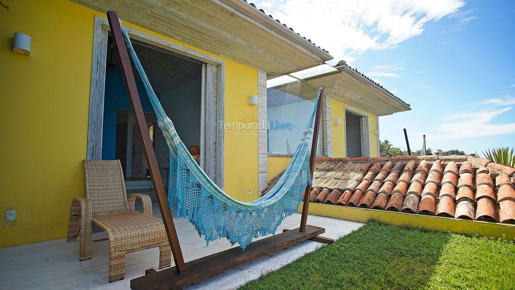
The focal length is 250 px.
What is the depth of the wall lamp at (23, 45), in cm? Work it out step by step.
Opposite edges: (22, 32), (22, 54)
Actual size: about 20.1 cm
Apparent size = 54 - 32 = 22 px
Depth = focal length * actual size / apparent size = 250 * 20.1 / 22 = 228.4 cm
